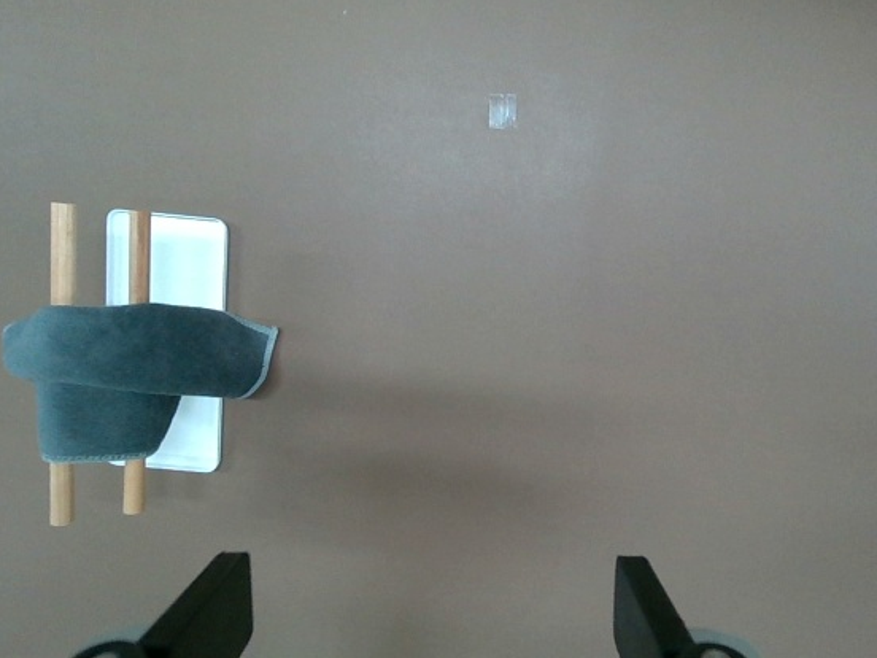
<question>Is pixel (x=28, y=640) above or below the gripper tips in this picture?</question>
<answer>In the picture, pixel (x=28, y=640) is below the gripper tips.</answer>
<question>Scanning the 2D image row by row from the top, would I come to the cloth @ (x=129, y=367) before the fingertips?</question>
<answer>Yes.</answer>
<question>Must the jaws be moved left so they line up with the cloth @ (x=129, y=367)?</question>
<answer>Yes.</answer>
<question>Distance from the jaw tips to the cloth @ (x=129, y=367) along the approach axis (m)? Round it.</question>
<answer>About 0.29 m, forward only.</answer>
